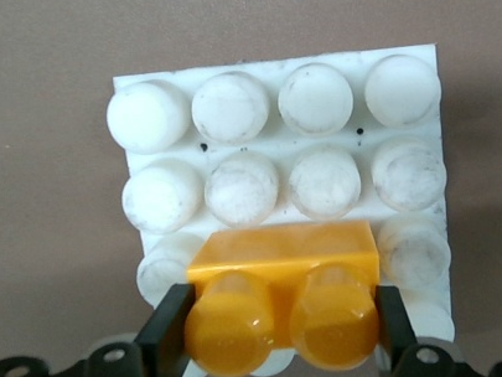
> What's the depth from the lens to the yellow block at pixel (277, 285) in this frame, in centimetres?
15.7 centimetres
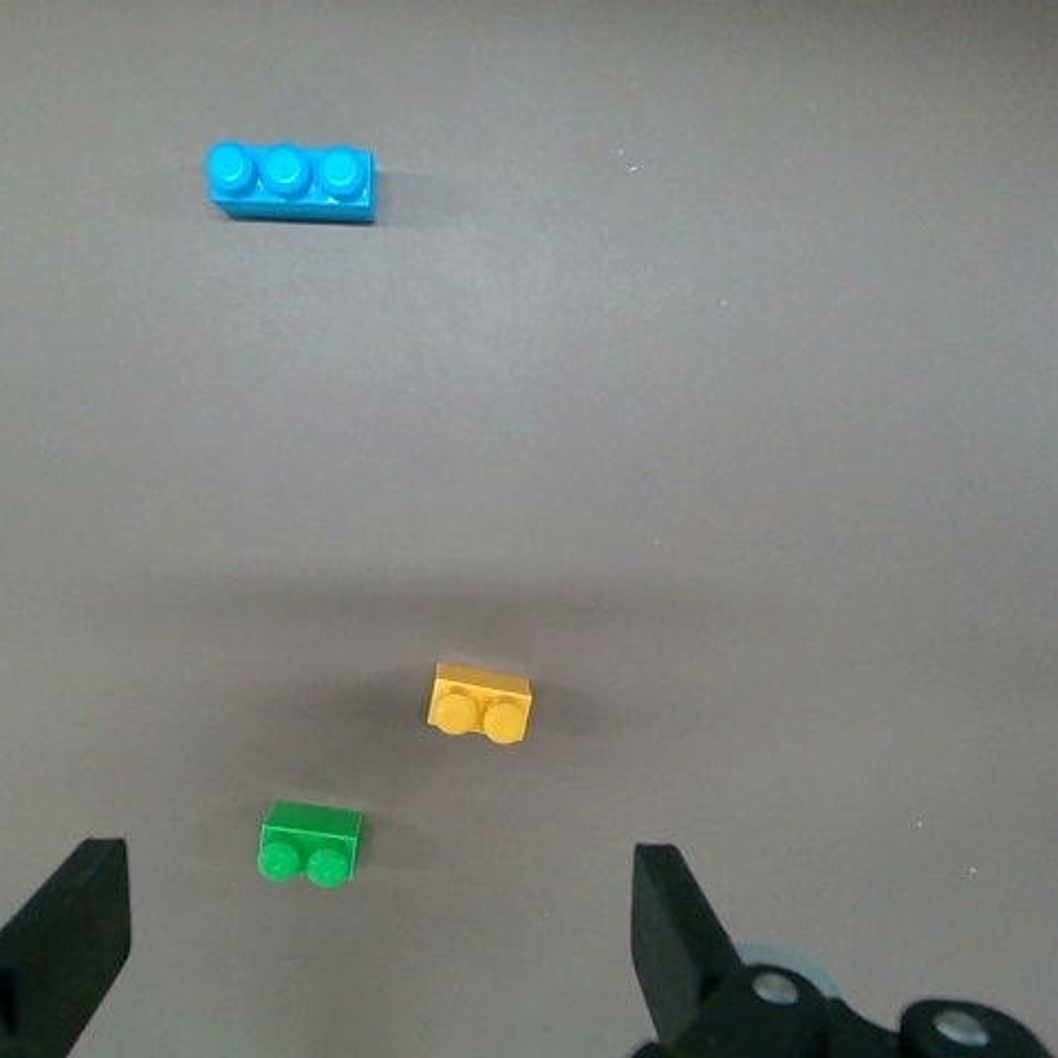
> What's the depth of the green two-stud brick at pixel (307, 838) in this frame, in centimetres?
55.4 centimetres
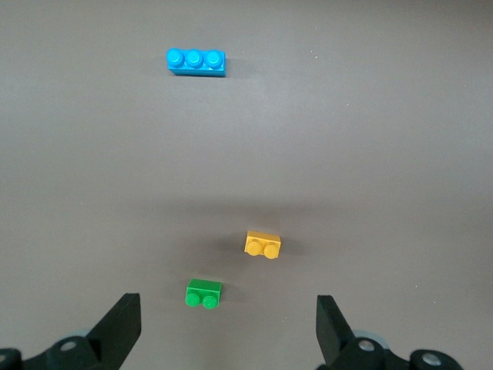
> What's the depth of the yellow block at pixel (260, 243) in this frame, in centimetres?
53.9 centimetres
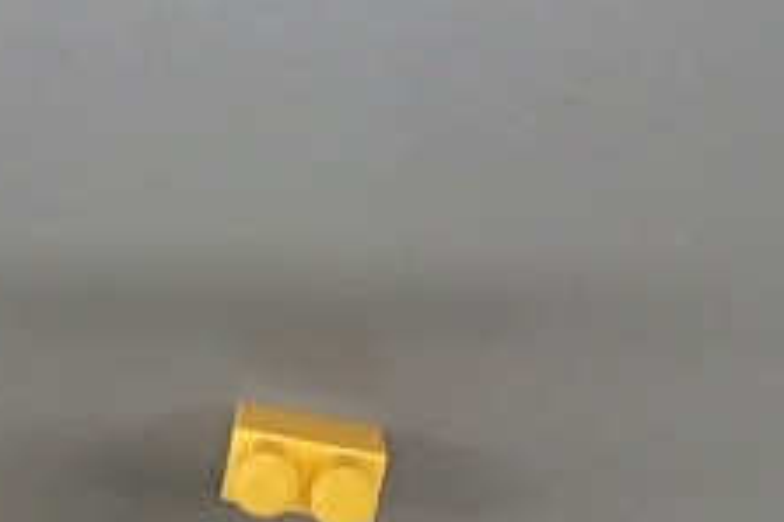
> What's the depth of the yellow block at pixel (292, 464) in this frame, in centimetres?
53.7 centimetres
